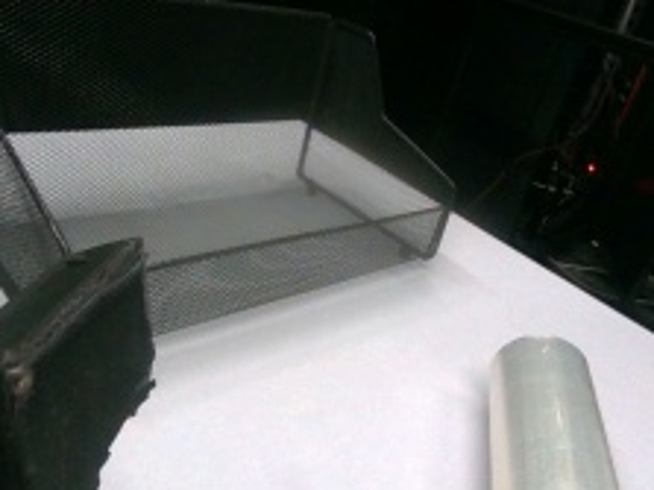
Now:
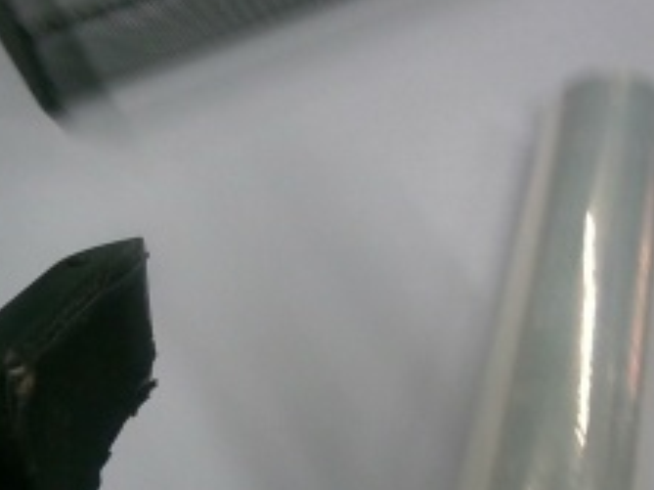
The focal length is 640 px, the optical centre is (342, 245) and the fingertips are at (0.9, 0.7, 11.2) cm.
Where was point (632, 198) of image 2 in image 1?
[578, 411]
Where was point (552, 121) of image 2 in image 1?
[499, 373]
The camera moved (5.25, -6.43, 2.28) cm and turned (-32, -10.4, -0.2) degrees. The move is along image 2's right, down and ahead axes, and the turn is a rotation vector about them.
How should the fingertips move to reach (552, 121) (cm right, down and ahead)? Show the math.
In image 1: (499, 373)
Lens distortion: small
Without the rotation = (499, 373) rotated by (32, 10.4, 0.2) degrees = (644, -1)
Shift in y = -1 - 121 = -122 px
Pixels from centre = -1 - 245 = -246 px
Depth = (focal length * move down - pixels from centre * move ahead) / shift = (640 * (-6.43) - (-246) * 2.28) / (-122) = (-4115.2 - (-560.88)) / (-122) = -3554.32 / (-122) = 29.1 cm
Right of the camera = (x - centre x) * depth / focal length = (552 - 342) * 29.1 / 640 = 9.5 cm
Down from the camera = (y - centre y) * depth / focal length = (121 - 245) * 29.1 / 640 = -5.6 cm
Offset = (right, down, depth) - fingertips = (9.5, -5.6, 29.1) - (0.9, 0.7, 11.2) = (8.6, -6.3, 17.9) cm
Would the fingertips close on that exact spot? no
